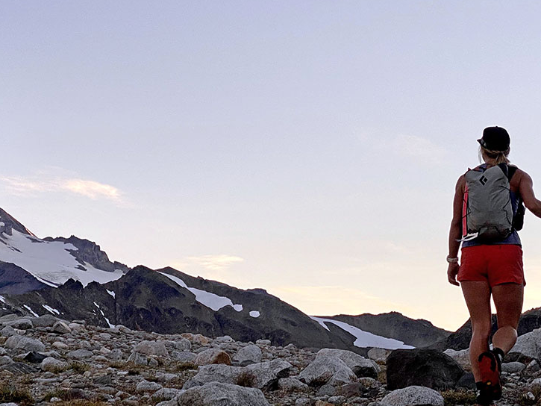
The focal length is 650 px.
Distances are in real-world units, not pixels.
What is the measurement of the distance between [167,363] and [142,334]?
23.7ft

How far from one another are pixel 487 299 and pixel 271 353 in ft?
38.2

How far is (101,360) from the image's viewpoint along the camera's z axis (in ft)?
47.8

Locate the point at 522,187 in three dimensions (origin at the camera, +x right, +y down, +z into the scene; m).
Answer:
(2.92, -0.17, 7.84)

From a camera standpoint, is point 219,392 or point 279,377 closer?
point 219,392

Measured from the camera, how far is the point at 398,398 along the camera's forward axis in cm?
868

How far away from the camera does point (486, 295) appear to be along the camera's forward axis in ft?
25.7

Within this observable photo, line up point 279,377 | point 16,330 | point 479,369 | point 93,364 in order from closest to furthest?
point 479,369
point 279,377
point 93,364
point 16,330

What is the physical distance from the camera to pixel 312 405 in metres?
9.22

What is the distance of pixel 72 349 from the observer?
635 inches

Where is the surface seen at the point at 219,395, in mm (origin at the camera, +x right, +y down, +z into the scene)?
(-628, 2340, 7771)

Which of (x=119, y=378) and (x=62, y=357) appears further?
(x=62, y=357)

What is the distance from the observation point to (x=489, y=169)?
7878 millimetres

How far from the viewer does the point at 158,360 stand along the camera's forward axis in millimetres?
15335

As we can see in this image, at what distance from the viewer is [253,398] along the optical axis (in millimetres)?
8027

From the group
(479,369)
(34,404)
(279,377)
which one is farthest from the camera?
(279,377)

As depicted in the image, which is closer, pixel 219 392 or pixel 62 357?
pixel 219 392

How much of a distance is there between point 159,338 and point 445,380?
13.1 meters

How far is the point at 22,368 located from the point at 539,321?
51.5 m

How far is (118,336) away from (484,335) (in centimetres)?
1459

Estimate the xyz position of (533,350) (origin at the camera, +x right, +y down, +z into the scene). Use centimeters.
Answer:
(499, 282, 1280)

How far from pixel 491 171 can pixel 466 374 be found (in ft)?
12.2

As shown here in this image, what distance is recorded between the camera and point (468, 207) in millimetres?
7878
